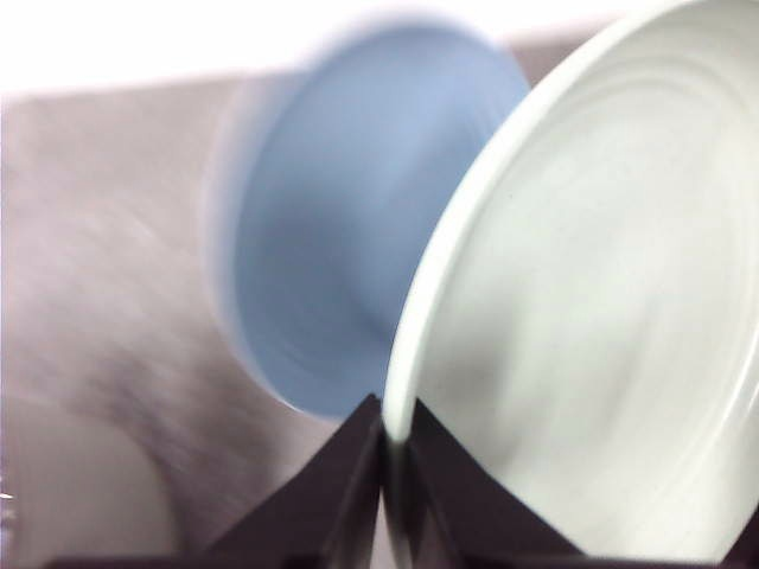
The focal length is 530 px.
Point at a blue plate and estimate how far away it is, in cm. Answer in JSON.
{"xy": [336, 198], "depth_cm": 26.5}
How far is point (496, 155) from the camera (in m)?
0.097
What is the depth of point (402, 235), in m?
0.302
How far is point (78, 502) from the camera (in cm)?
29.1
